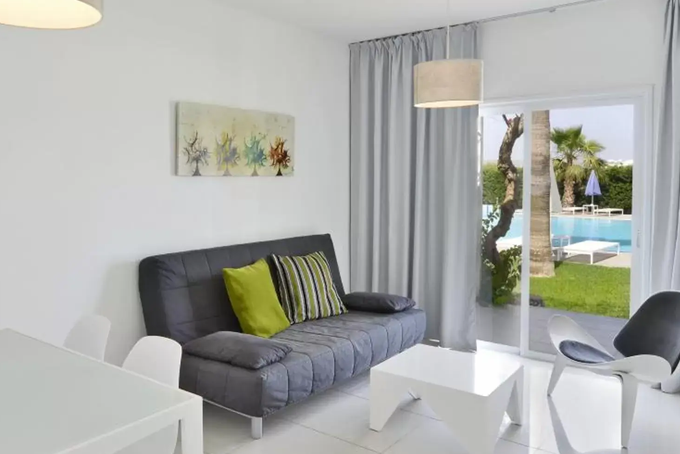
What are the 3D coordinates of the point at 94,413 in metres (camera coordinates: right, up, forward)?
(-0.78, -0.58, 1.77)

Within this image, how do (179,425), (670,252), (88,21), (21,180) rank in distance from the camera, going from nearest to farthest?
(88,21), (179,425), (21,180), (670,252)

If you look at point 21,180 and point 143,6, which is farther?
point 143,6

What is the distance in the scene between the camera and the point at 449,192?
16.4 feet

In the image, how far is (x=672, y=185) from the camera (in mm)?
4143

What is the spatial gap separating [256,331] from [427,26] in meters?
2.86

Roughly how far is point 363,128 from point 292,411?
106 inches

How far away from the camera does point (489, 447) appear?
3108 mm

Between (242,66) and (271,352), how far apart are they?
2215mm

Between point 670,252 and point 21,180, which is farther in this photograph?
point 670,252

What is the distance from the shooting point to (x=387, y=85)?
527 cm

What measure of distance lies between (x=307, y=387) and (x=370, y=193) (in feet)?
7.84

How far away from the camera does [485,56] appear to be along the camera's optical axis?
15.9 feet

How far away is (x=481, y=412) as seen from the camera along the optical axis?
305 cm

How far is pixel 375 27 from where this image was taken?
4.92 m

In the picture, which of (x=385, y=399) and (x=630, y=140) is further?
(x=630, y=140)

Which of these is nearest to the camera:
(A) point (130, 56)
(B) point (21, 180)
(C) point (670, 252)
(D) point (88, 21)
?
(D) point (88, 21)

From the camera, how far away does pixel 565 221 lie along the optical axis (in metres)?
4.79

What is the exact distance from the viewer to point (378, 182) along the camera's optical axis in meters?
5.33

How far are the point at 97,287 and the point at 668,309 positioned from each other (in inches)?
133

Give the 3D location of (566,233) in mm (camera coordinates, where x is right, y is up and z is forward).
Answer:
(1723, -44, 4796)

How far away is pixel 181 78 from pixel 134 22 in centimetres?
49

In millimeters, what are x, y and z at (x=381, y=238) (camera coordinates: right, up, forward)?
(344, -99, 5390)
